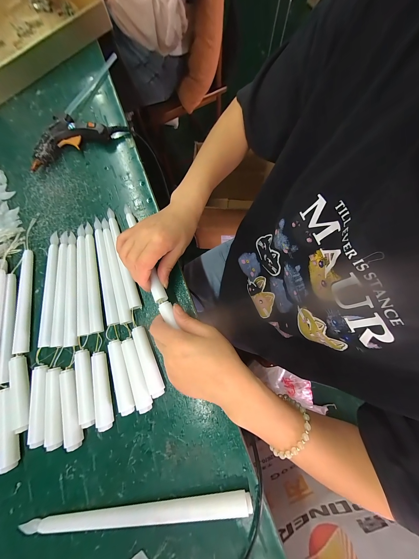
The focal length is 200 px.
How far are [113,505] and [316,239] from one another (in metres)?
0.386

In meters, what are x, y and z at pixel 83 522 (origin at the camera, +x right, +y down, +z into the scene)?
(-0.137, 0.264, 0.213)

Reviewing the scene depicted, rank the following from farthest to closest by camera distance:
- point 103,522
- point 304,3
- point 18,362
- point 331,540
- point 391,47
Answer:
point 304,3 → point 331,540 → point 18,362 → point 103,522 → point 391,47

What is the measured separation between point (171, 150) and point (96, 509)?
191.1 cm

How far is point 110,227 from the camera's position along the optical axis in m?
0.304

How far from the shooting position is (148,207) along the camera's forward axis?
1.056ft

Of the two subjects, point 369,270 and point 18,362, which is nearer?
point 369,270

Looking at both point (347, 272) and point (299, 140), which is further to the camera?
point (299, 140)

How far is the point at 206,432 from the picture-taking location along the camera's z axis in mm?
242

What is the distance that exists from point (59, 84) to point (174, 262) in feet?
1.533

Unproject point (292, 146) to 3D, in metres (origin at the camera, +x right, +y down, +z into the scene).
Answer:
(0.097, -0.156, 0.230)

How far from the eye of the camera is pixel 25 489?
8.92 inches

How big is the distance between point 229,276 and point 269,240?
0.159m

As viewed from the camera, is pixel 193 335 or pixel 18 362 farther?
pixel 18 362

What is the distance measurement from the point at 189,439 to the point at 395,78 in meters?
0.389

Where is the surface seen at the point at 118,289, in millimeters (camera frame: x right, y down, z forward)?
(-130, 14, 278)

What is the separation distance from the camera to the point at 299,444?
18.5 centimetres

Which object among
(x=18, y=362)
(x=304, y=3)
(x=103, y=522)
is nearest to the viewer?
(x=103, y=522)

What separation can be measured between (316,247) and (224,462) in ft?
0.924

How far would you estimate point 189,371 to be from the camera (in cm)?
19.6

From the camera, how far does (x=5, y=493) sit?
226mm

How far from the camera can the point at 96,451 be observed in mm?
238

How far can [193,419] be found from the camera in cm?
24.5
